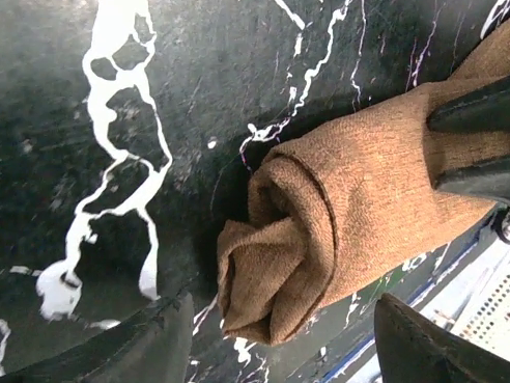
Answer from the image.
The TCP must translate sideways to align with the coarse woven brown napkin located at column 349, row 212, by 0.02 m to the right.
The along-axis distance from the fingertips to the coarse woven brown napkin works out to 0.02 m.
